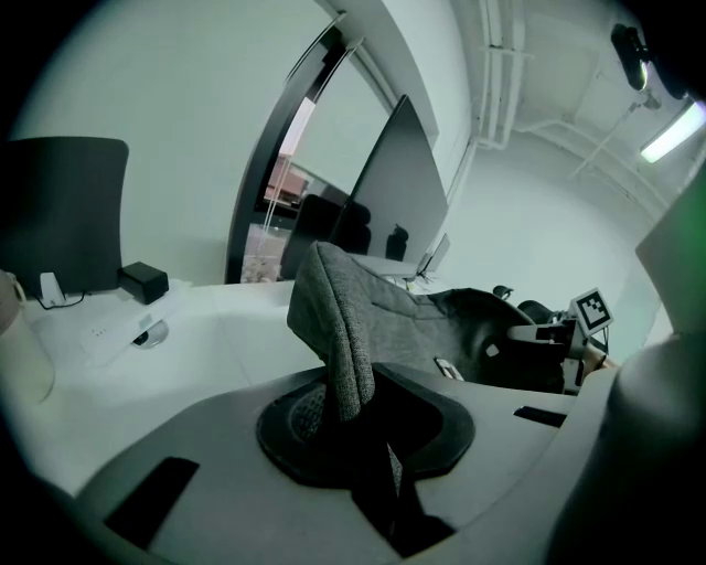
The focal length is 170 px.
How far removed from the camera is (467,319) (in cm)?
26.9

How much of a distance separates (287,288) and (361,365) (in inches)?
15.71

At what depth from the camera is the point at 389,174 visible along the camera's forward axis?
27.0 cm

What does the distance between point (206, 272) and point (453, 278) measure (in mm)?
2470

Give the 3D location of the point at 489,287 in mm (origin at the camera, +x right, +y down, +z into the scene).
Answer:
(1774, 71, 1863)

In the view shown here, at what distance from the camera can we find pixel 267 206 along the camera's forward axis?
59.1 cm

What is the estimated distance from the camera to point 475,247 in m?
1.892

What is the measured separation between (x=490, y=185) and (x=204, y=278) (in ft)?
9.430

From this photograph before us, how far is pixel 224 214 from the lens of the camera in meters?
0.404

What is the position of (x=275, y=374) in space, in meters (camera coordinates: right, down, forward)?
(-0.118, 0.137, 0.215)

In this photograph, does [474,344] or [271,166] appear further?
[271,166]

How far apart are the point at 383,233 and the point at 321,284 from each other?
0.298 metres

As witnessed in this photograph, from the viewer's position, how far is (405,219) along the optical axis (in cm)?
41.2

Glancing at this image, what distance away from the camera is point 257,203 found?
540 millimetres

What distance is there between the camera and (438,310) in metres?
0.281

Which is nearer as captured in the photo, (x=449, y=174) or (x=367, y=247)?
(x=367, y=247)

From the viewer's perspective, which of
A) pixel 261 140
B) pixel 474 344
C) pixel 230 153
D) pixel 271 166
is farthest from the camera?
pixel 271 166

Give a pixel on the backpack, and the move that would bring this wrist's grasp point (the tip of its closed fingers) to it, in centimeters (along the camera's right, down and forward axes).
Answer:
(441, 332), offset (13.3, 2.9, 13.8)
